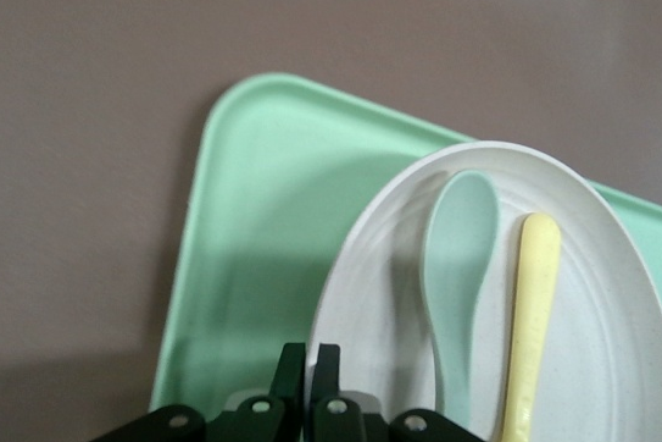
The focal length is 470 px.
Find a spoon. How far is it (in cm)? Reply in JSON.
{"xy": [460, 239], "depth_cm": 18.5}
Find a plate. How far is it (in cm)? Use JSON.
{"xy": [606, 426], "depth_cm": 20.8}
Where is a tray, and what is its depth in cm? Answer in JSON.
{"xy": [296, 154], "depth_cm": 20.5}
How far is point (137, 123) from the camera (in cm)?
17.9
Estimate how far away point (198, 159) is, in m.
0.189
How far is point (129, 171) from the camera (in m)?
0.177
